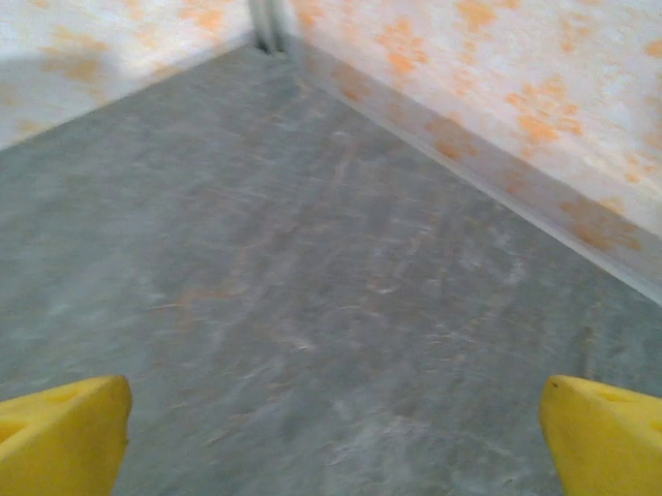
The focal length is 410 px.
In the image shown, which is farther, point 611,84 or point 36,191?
point 36,191

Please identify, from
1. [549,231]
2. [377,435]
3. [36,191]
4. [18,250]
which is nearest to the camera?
[377,435]

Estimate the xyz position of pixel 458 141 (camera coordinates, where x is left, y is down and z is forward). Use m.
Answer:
(-0.110, -0.092, 0.358)

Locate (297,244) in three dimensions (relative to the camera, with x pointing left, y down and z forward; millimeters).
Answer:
(25, 0, 272)

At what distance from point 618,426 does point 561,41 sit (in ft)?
0.817

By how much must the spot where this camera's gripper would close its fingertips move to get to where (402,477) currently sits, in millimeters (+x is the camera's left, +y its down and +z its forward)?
(-31, 72, 90)

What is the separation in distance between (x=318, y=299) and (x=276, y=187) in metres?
0.104

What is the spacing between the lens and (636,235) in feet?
0.892

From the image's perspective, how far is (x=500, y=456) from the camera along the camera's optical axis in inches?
7.31

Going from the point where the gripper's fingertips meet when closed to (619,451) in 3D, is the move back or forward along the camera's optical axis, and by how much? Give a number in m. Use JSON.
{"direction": "back", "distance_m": 0.024}

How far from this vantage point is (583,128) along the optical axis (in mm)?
262

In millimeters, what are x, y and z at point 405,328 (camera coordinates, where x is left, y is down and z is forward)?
(-40, 47, 229)

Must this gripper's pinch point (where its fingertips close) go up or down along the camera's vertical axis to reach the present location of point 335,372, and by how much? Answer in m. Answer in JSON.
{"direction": "down", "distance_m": 0.033}

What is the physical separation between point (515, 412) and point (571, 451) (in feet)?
0.416

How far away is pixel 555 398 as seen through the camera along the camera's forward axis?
0.289ft

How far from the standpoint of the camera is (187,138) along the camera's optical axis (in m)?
0.353

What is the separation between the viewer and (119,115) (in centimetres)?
38.5

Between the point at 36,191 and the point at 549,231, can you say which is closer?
the point at 549,231

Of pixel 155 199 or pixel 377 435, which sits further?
pixel 155 199

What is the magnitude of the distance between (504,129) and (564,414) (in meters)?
0.274

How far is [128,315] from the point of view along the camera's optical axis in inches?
9.73

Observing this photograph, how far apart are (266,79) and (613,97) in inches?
11.75

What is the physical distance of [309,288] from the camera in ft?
0.819

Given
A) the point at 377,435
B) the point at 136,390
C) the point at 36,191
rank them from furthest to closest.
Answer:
the point at 36,191 → the point at 136,390 → the point at 377,435

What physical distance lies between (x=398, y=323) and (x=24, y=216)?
0.294 m

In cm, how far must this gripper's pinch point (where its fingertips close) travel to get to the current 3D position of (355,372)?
12.7

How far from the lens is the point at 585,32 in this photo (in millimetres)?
230
